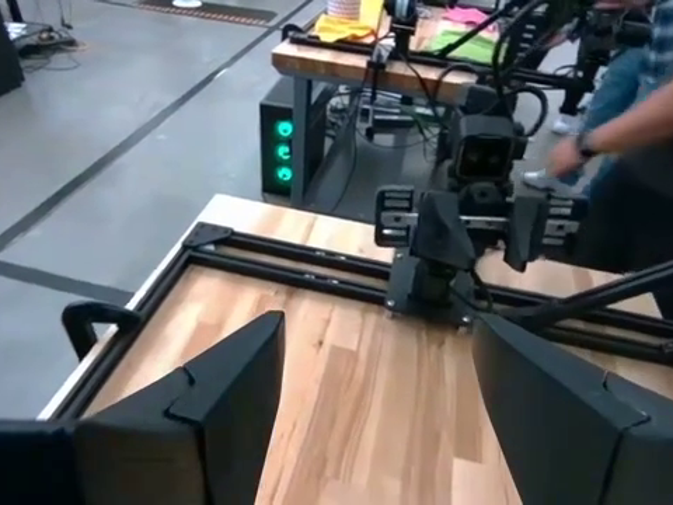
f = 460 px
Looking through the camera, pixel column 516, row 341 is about 9 centimetres away.
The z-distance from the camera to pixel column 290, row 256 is 72 centimetres.
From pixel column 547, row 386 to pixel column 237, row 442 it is 5 centimetres.
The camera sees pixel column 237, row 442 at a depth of 7 centimetres.
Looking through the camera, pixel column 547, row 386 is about 7 centimetres away.
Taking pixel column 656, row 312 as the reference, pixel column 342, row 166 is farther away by 175 centimetres.
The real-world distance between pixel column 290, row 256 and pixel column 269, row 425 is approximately 63 centimetres.
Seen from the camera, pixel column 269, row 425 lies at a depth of 9 centimetres.
